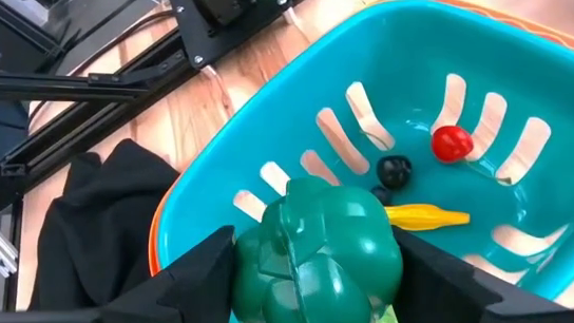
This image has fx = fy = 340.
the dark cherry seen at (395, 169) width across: 0.023 m
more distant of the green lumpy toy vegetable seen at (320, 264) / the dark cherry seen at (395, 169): the dark cherry
